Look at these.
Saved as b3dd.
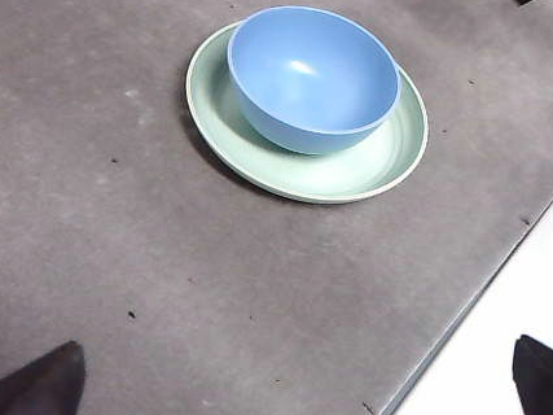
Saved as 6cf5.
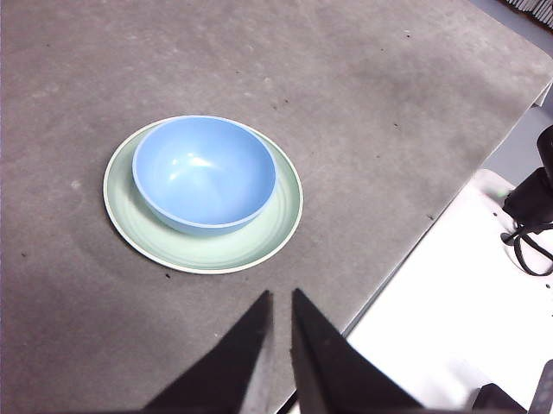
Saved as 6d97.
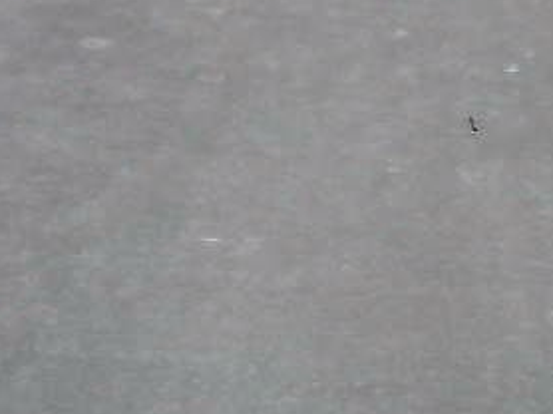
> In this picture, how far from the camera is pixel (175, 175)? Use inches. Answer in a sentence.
The camera is separated from pixel (175, 175) by 16.1 inches.
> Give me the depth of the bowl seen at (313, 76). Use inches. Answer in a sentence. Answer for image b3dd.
Relative to the camera, the bowl seen at (313, 76) sits at a depth of 20.3 inches.
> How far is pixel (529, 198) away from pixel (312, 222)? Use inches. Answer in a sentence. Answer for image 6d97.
Measured point to point, pixel (529, 198) and pixel (312, 222) are 4.0 inches apart.
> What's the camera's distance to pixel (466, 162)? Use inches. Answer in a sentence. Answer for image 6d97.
The estimated depth of pixel (466, 162) from the camera is 16.8 inches.
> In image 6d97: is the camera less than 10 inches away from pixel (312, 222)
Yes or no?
no
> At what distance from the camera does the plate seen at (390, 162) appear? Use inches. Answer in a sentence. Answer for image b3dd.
The camera depth at the plate seen at (390, 162) is 18.9 inches.
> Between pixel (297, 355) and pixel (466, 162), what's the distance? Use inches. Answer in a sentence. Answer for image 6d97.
Pixel (466, 162) lies at a distance from pixel (297, 355) of about 6.5 inches.
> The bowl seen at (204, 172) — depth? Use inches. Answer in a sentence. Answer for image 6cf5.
Looking through the camera, the bowl seen at (204, 172) is about 17.4 inches away.
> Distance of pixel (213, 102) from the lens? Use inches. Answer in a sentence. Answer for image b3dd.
The estimated depth of pixel (213, 102) from the camera is 18.7 inches.
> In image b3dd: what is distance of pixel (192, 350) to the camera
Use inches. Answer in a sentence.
Seen from the camera, pixel (192, 350) lies at a depth of 14.3 inches.
